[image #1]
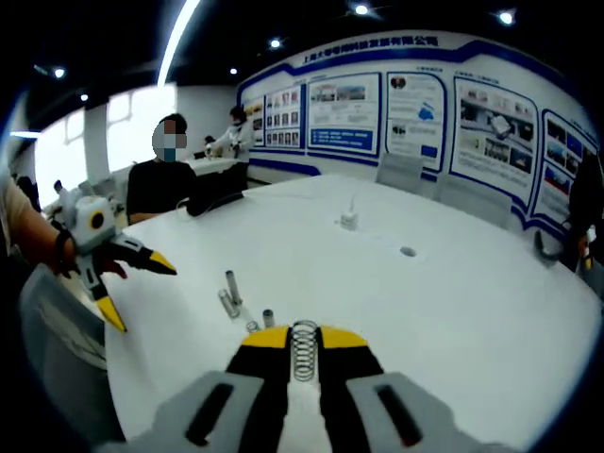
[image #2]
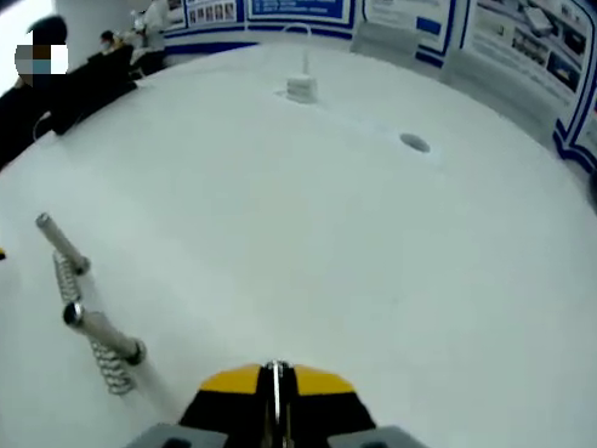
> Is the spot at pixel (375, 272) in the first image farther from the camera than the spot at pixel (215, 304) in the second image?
yes
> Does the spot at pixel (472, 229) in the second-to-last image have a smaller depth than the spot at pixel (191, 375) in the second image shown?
no
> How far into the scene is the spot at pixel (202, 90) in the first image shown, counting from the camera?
around 318.3 cm
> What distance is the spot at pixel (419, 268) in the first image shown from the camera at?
around 35.4 cm
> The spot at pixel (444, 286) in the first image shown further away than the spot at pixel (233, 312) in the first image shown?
yes
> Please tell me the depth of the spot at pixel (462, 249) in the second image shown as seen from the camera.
around 17.7 cm
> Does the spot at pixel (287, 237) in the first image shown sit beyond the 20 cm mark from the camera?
yes
